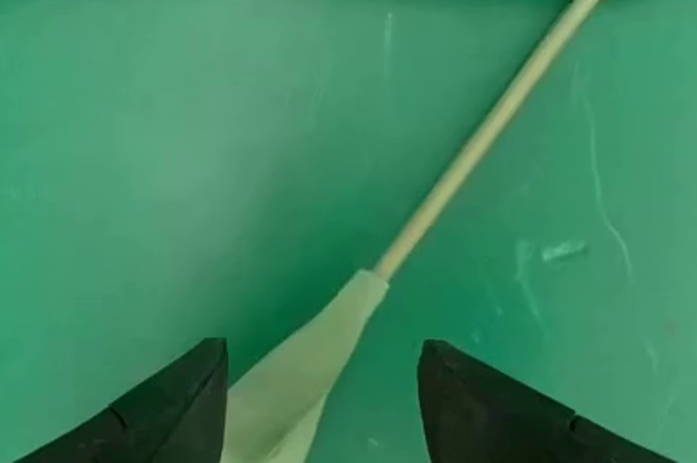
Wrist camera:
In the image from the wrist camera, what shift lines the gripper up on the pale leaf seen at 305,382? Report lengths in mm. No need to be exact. left 3 mm / down 15 mm
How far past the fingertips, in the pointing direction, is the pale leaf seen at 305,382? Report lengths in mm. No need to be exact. 17 mm
